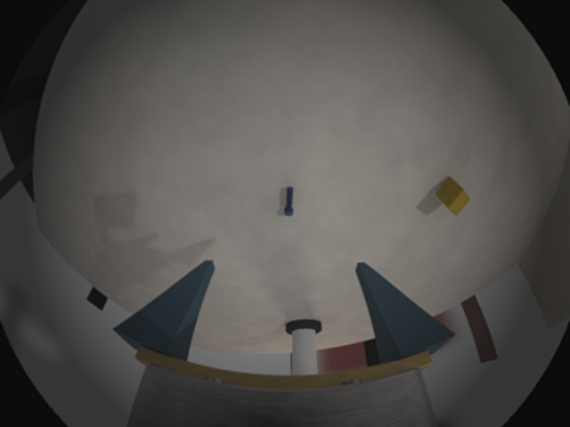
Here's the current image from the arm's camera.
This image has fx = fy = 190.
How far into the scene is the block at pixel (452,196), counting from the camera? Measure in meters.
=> I'd say 0.146 meters.
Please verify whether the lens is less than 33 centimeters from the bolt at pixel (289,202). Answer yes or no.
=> yes
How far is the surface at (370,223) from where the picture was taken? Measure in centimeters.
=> Somewhere near 20.1 centimeters.
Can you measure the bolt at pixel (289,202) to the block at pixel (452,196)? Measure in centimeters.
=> They're about 17.9 centimeters apart.
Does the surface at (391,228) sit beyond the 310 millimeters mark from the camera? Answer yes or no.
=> no
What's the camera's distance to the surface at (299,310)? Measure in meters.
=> Roughly 0.351 meters.
